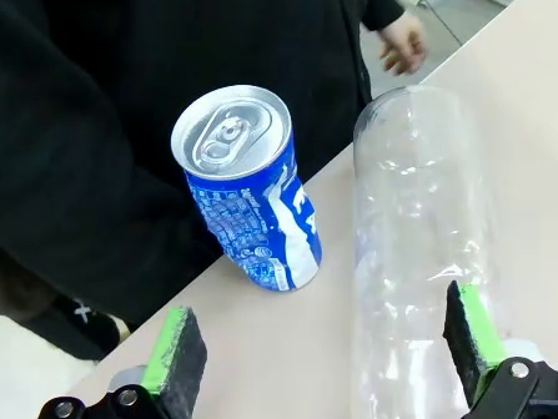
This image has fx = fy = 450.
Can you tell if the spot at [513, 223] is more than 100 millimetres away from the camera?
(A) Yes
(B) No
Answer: (A)
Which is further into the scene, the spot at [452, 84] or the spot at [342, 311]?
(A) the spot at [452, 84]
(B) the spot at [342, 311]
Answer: (A)
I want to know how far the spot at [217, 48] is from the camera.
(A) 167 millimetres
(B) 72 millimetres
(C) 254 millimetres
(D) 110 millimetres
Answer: (C)
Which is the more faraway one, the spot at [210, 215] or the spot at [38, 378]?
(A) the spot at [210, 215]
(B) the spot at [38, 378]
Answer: (B)
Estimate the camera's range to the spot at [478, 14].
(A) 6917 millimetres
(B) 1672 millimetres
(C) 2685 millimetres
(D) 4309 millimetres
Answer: (B)
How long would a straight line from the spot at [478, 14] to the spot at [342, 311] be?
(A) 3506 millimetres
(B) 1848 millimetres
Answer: (B)
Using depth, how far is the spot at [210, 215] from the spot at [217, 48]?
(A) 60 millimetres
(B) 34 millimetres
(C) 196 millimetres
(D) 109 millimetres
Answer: (D)
